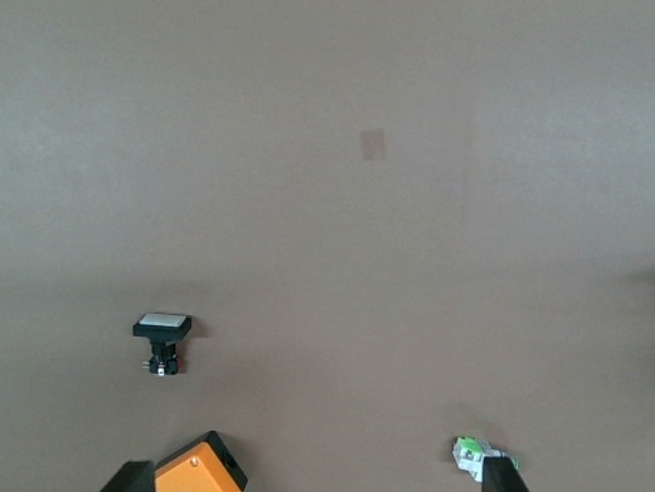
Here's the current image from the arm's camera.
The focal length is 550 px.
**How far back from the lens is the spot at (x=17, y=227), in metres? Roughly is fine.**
Depth: 0.59 metres.

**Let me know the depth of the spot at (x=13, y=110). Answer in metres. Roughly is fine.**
It's 0.58 metres away.

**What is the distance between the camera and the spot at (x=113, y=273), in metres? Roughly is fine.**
Roughly 0.59 metres from the viewpoint.

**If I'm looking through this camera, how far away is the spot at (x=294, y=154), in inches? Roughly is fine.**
Approximately 22 inches.

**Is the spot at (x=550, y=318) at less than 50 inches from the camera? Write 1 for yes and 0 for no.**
1

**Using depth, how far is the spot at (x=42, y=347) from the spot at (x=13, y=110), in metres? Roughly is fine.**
~0.25 metres

